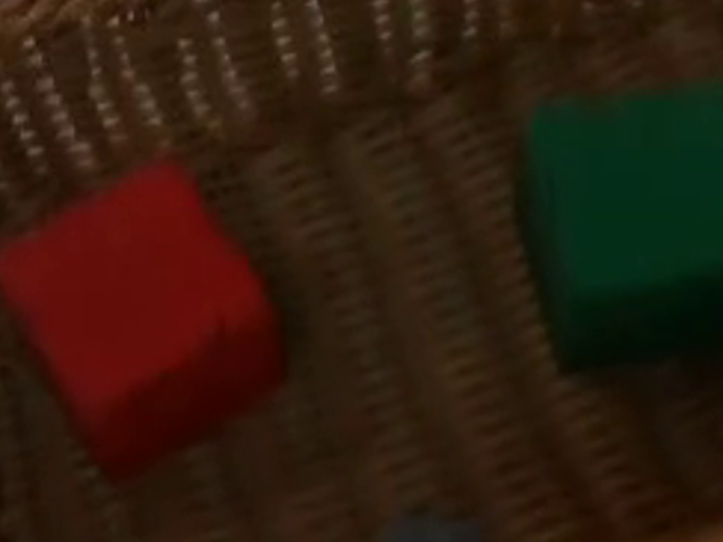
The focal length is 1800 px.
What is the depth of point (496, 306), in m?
0.456
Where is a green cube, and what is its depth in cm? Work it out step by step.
Position in the image: (656, 235)
Endpoints: (637, 96), (672, 357)
Span in pixels = √((672 − 637)² + (357 − 96)²) = 263 px
Physical span ≈ 6.5 cm
Depth = focal length × physical span ÷ span in pixels = 1800 × 6.5 ÷ 263 = 44.5 cm
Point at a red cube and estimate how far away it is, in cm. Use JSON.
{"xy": [140, 306], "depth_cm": 40.4}
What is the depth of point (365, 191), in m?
0.473
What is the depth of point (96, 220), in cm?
41.6
